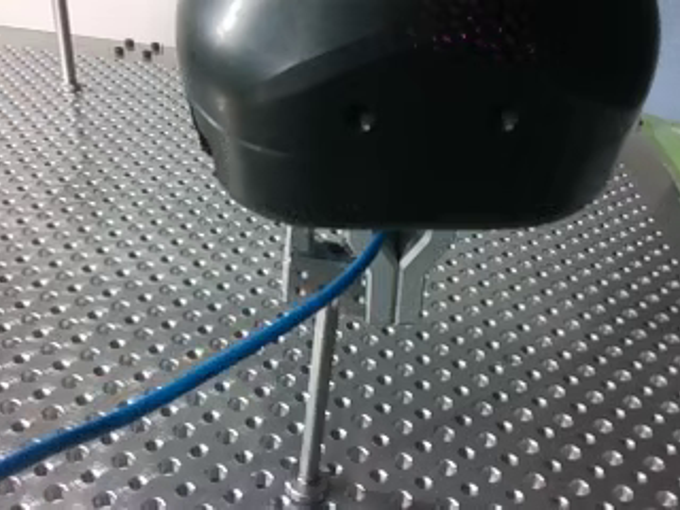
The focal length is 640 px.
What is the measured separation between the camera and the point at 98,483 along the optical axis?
26.5 cm

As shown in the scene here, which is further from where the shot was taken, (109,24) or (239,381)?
(109,24)

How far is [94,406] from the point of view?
298 millimetres

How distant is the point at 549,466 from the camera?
29.6 centimetres

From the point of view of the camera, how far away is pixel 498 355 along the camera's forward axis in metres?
0.36

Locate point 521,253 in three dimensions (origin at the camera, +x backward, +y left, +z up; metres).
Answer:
(-0.447, -0.126, 0.001)

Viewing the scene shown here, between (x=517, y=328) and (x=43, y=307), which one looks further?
(x=517, y=328)

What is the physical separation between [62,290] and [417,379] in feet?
0.67

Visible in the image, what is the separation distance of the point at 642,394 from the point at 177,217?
30.9 centimetres

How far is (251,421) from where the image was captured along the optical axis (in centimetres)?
30.3

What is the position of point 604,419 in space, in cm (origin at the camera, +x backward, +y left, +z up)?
(-32.3, -13.4, -8.3)

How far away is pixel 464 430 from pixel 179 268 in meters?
0.20

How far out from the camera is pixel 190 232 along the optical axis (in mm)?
430

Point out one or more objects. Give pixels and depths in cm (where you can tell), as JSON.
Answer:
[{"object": "thin post", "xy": [317, 404], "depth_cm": 24.1}, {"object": "blue cable", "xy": [154, 394]}]

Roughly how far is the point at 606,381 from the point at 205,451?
21.5 centimetres

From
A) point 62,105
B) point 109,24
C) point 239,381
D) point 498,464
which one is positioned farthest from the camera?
point 109,24

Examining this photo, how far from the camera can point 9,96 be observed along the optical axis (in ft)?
1.92

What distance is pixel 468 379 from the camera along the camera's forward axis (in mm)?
338
